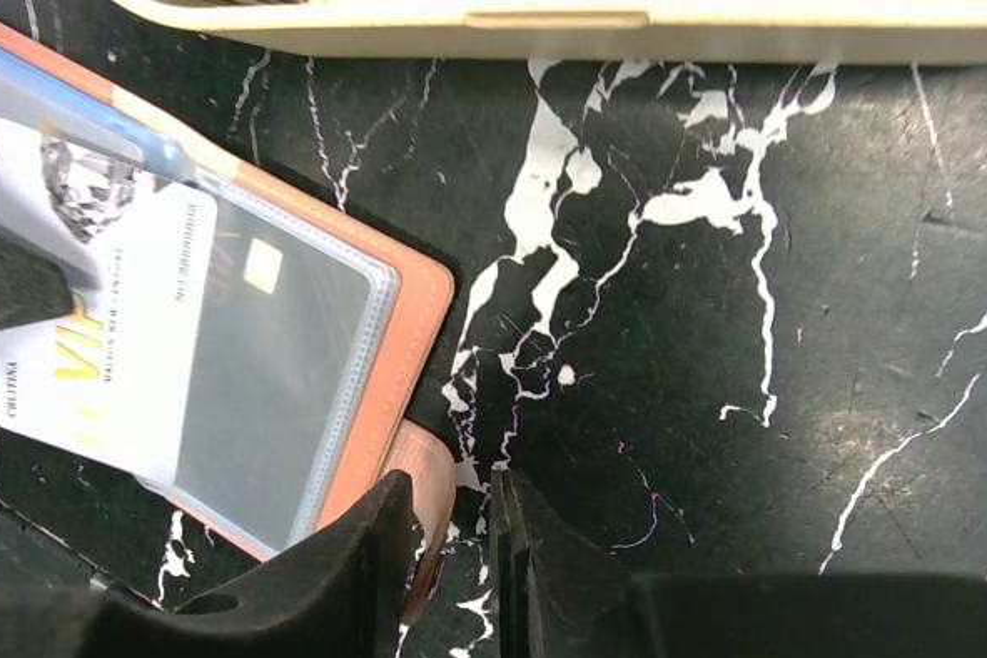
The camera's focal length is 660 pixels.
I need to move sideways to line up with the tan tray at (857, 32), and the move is 0.05 metres right.
